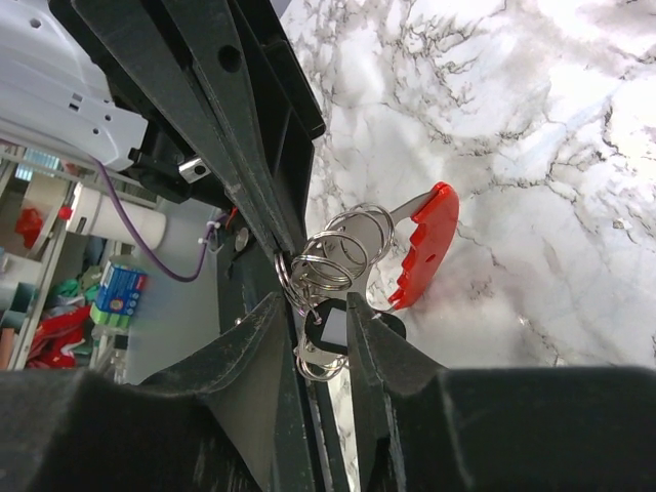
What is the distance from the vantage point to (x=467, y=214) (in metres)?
0.248

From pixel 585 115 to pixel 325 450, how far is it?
27.2 centimetres

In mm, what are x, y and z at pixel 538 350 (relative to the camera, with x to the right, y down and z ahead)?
(101, 49, 194)

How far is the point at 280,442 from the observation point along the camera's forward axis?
1.096 ft

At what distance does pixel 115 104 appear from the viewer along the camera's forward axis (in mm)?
393

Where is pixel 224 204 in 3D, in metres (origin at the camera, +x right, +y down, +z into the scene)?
(-0.135, -0.056, 0.513)

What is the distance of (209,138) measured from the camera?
0.486ft

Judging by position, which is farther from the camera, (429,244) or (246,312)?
(246,312)

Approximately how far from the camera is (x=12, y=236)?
2183 millimetres

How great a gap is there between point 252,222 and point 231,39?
0.066 m

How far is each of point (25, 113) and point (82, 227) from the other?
1.314 feet

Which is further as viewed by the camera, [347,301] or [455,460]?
[347,301]

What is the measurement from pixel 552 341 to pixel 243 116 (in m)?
0.171

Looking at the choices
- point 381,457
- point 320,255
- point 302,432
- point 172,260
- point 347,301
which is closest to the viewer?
point 381,457

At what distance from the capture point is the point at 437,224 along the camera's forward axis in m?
0.182

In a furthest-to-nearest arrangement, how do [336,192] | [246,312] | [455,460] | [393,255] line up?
1. [246,312]
2. [336,192]
3. [393,255]
4. [455,460]

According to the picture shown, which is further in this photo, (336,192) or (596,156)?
(336,192)

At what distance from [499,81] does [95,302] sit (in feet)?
2.730

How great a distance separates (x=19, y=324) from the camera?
1.838m

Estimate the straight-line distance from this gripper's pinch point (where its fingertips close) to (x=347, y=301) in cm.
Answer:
2.2

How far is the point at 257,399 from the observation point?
8.8cm

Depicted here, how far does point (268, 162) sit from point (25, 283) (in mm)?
2339

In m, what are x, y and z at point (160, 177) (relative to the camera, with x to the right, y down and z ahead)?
(-0.189, -0.078, 0.444)

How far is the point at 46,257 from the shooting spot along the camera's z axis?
83.39 inches

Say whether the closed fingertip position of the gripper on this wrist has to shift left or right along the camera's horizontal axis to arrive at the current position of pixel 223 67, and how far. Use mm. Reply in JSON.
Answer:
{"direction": "left", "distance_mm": 33}

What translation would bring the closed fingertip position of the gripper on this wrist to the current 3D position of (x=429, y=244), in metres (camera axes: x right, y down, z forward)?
(0.053, -0.021, 0.043)

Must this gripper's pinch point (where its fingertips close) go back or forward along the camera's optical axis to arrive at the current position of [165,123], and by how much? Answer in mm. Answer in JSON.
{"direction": "forward", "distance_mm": 39}
